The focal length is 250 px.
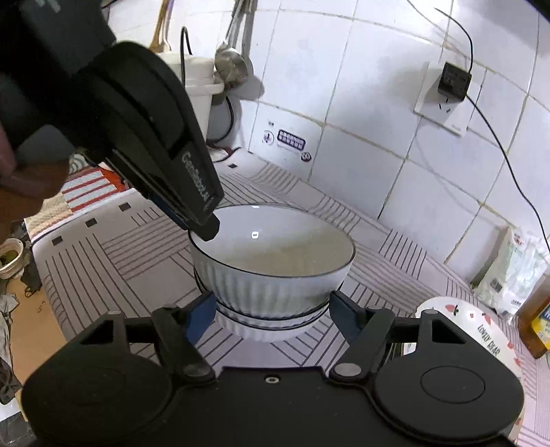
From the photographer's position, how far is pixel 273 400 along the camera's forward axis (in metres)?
0.05

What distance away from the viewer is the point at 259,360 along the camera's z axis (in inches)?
7.83

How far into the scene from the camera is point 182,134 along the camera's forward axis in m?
0.07

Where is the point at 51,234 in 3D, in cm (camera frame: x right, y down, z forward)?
(-29.6, -0.3, 25.2)

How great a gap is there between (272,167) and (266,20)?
1.034 feet

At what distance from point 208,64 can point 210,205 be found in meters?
0.41

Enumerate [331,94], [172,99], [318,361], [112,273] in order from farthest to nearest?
[331,94] > [112,273] > [318,361] > [172,99]

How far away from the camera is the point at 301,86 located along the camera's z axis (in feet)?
1.31

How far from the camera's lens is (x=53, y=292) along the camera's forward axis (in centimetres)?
19.5

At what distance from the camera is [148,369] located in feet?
0.17

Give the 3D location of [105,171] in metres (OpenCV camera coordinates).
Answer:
(-0.308, -0.124, 0.398)

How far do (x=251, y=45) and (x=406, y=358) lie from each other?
556mm

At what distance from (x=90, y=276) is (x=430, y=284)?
1.470 feet

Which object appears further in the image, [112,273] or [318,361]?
[112,273]

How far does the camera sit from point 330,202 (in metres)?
0.43

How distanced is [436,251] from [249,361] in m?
0.37

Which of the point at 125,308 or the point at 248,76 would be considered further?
the point at 248,76

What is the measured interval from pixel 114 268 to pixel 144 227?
0.08 m

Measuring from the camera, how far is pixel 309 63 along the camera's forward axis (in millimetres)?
369

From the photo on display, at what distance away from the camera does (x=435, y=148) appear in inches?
12.32

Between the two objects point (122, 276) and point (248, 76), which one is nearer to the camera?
point (122, 276)

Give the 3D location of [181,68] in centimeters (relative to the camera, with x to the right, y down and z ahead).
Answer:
(-13.8, -26.8, 32.2)

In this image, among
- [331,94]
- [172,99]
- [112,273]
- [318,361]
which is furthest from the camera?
[331,94]
